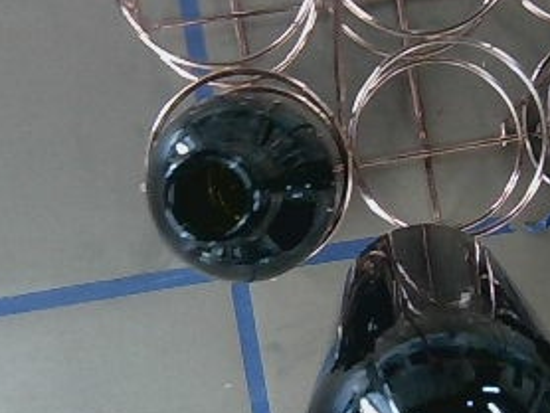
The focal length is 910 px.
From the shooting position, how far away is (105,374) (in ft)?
1.695

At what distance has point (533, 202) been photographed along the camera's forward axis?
49.5 centimetres

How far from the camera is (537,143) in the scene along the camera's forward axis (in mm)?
433

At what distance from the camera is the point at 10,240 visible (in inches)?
20.45

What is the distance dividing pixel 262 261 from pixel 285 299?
0.550 feet

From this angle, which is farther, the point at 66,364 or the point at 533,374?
the point at 66,364

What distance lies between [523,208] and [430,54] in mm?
98

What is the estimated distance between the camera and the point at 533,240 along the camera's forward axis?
0.497 m

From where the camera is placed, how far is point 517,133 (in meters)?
0.493

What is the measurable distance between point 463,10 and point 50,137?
0.232 meters

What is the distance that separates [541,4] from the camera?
494 mm

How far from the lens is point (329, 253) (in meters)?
0.506

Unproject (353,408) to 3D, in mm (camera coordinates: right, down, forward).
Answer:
(17, 44, 197)

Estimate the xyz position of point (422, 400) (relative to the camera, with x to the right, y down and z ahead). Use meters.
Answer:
(0.031, 0.041, 0.188)

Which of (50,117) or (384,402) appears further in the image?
(50,117)

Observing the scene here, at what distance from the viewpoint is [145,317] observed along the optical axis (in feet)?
1.688

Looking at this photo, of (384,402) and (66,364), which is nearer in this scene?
(384,402)

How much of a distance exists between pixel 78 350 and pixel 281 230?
0.231m

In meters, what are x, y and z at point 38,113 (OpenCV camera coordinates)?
(-0.123, -0.048, 0.517)

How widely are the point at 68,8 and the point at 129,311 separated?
0.535ft

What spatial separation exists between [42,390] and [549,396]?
0.383m
